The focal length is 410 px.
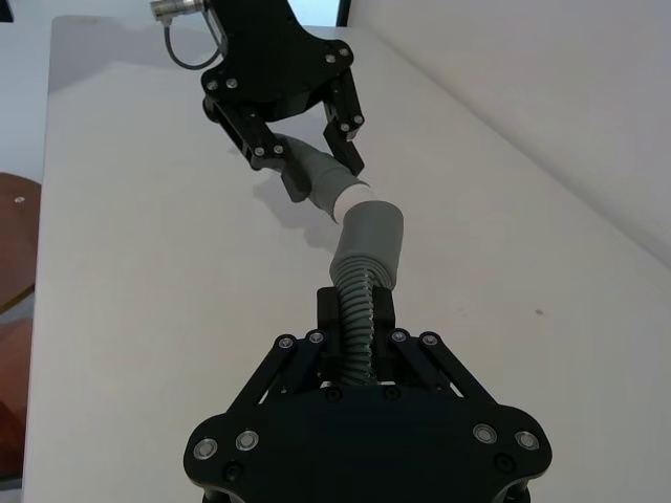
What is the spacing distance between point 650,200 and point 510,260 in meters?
0.161

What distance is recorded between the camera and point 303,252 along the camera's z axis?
300 mm

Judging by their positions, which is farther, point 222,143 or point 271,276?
point 222,143

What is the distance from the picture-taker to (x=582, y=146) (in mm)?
405

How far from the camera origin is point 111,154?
36.7 cm

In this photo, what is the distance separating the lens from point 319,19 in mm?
777

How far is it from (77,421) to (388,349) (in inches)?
6.74

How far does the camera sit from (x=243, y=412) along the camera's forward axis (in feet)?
0.374

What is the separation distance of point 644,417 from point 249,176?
32.1 centimetres

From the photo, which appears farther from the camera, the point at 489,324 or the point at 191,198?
the point at 191,198

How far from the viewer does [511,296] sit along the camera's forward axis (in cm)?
28.4

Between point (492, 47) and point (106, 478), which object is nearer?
point (106, 478)

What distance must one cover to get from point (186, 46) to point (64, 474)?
528 mm

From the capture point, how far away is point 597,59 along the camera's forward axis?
1.229ft

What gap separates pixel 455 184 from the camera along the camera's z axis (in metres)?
0.369

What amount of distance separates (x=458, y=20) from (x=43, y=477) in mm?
595

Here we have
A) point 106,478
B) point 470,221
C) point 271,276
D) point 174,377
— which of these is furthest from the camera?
point 470,221

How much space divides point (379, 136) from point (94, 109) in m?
0.292

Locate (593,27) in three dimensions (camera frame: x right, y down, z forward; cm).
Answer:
(23.2, -20.3, 36.9)

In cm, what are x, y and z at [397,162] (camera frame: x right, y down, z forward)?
(5.7, -8.3, 38.6)

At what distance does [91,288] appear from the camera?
0.874 ft

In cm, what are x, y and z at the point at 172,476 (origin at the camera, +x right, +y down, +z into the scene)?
(-7.9, 10.7, 19.5)

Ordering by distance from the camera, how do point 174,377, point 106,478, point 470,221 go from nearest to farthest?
point 106,478
point 174,377
point 470,221
